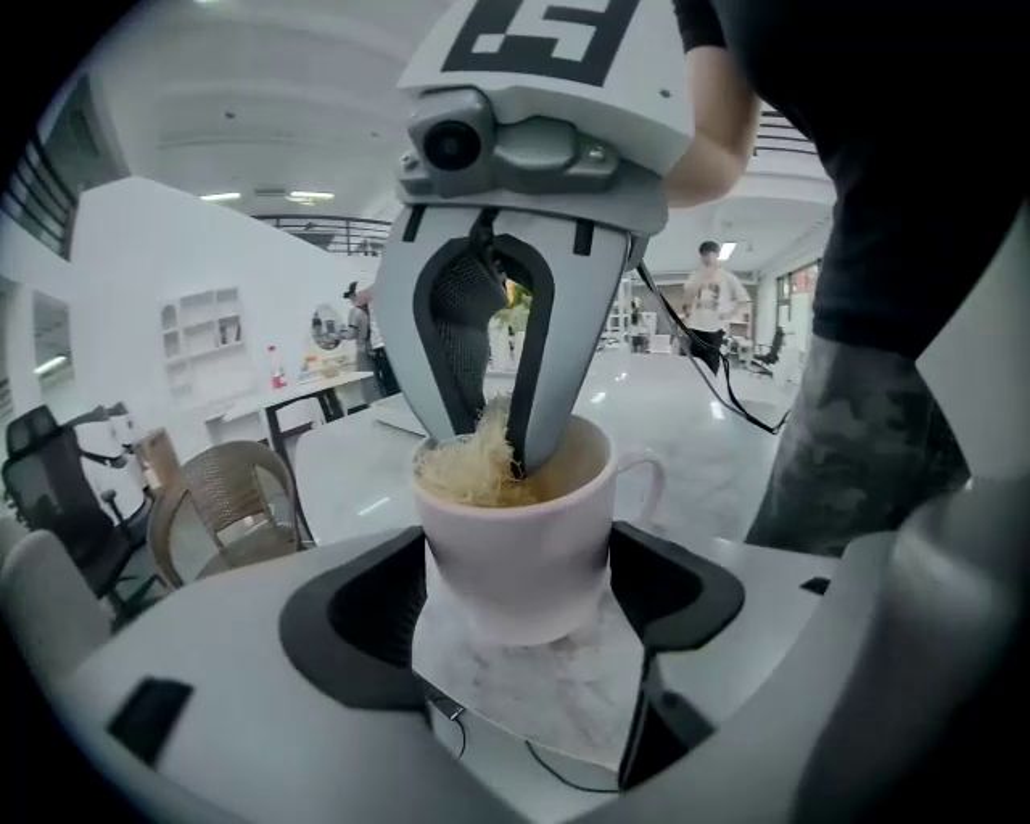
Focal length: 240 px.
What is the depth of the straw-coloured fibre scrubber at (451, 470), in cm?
8.2
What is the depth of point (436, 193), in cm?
6.7
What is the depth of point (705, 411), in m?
0.337
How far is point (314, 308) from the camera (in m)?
2.368
